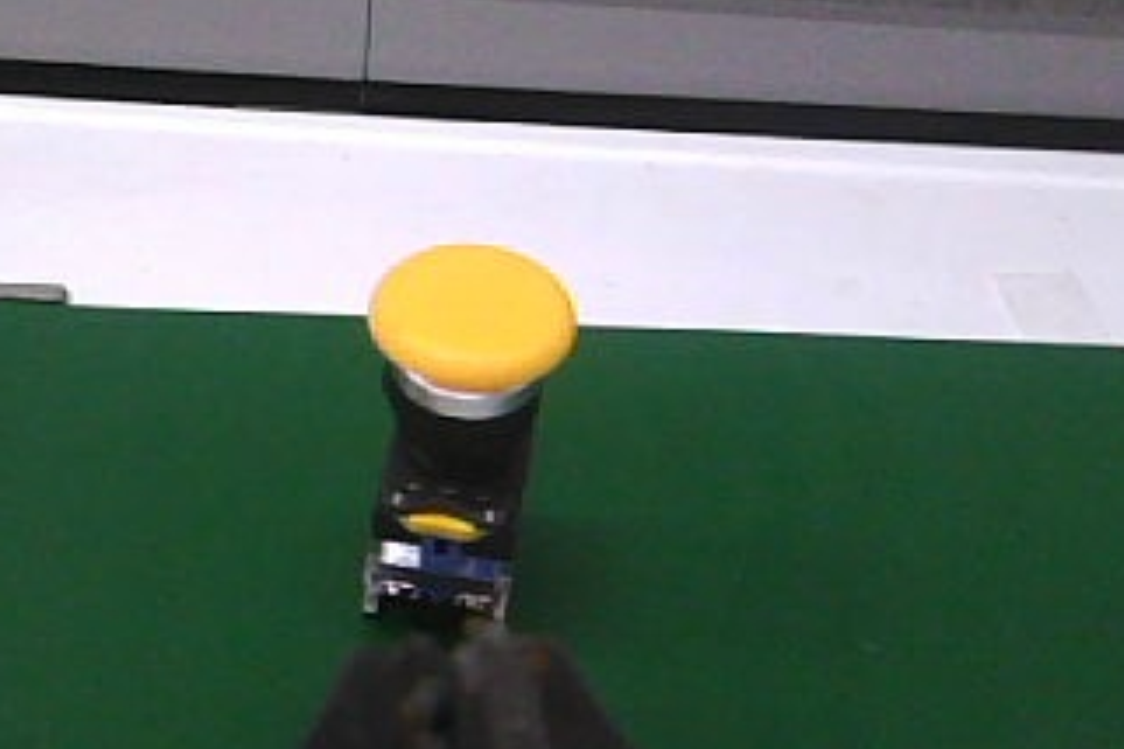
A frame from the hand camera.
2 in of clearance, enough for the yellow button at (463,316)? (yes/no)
Yes.
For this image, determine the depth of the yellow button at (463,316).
12.5 in.
